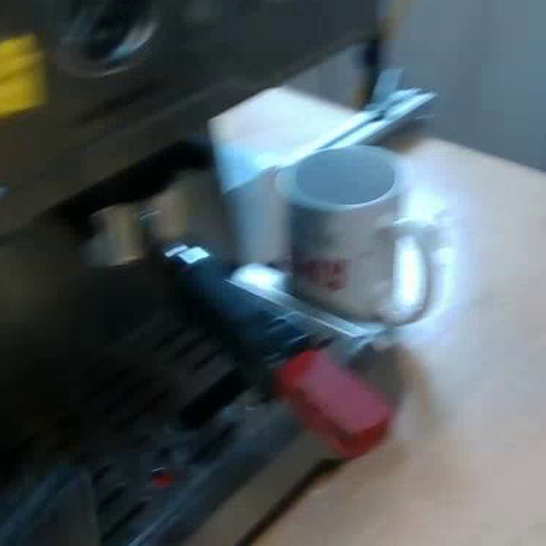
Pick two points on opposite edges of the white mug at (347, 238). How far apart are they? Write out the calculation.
Actual span ≈ 9.3 cm
Edges: (292, 247), (435, 226)
Span in pixels = sqrt((435 - 292)^2 + (247 - 226)^2) = 145 px
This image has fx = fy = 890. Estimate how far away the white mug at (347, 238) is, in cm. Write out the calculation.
Distance from the camera = focal length * actual span / span in pixels = 890 * 9.3 / 145 = 57.1 cm
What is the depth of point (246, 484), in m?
0.430
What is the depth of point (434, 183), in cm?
74.7
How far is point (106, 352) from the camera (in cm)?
50.2
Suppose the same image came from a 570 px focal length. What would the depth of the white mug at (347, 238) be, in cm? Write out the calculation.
Distance from the camera = focal length * actual span / span in pixels = 570 * 9.3 / 145 = 36.6 cm
